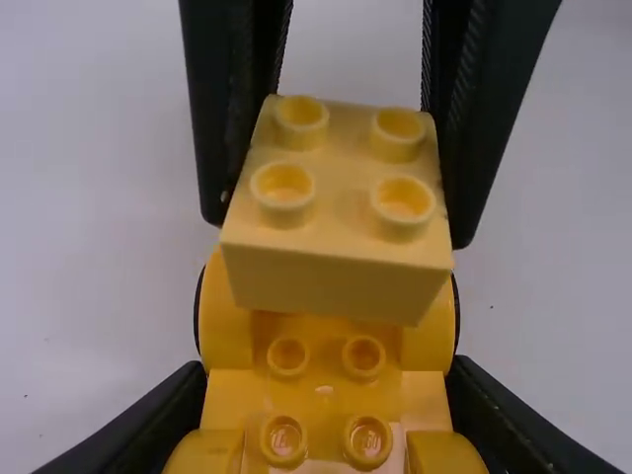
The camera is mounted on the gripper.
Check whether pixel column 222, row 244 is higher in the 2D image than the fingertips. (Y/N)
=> Y.
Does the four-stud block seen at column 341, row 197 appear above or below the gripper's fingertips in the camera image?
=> Above.
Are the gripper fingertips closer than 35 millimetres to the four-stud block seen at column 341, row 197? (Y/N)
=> N.
